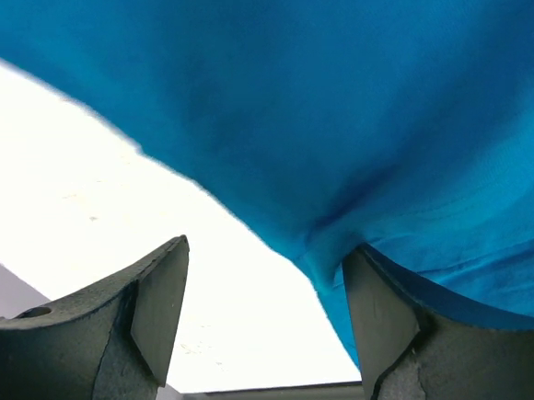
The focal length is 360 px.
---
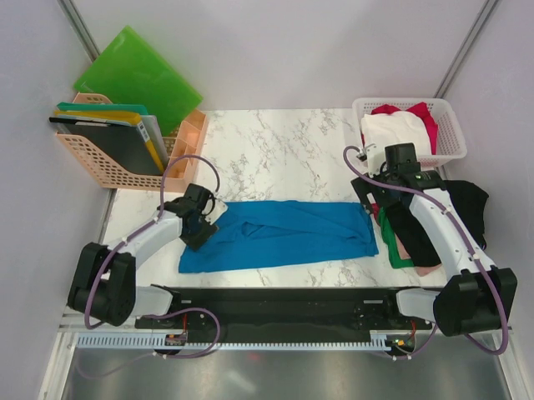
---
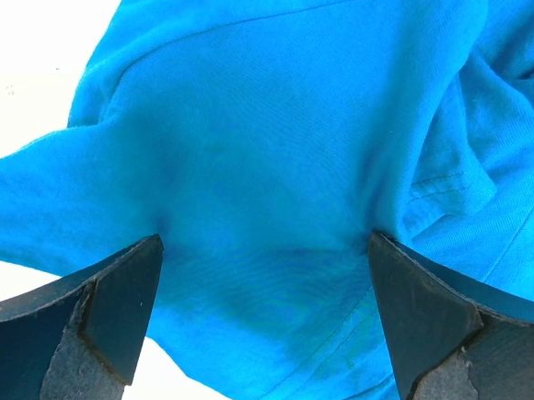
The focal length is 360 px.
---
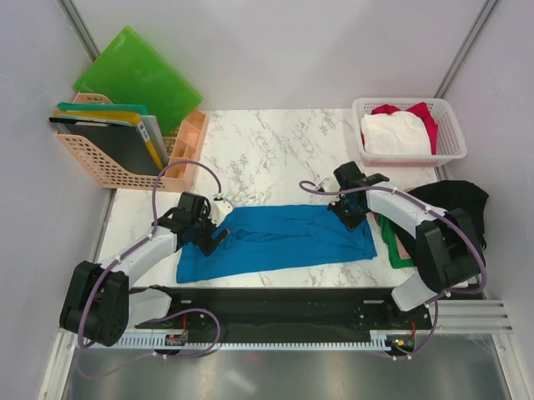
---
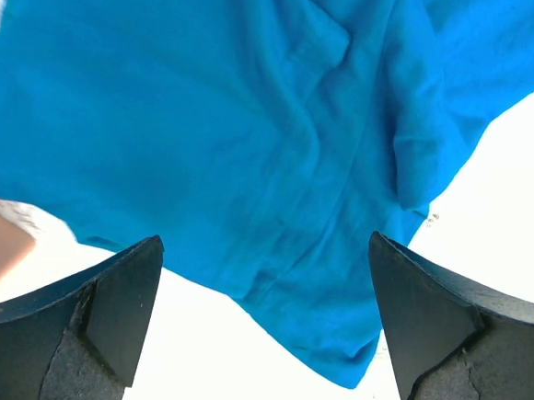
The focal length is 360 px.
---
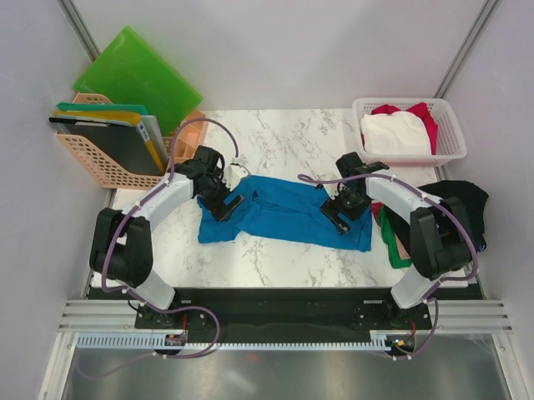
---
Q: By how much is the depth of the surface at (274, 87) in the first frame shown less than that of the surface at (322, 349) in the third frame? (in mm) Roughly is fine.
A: 48 mm
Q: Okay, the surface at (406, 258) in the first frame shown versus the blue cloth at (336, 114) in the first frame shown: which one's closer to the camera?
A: the blue cloth at (336, 114) in the first frame shown
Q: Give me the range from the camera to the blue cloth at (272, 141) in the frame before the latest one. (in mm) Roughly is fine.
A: 182 mm
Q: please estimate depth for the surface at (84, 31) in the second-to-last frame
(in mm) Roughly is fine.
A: 164 mm
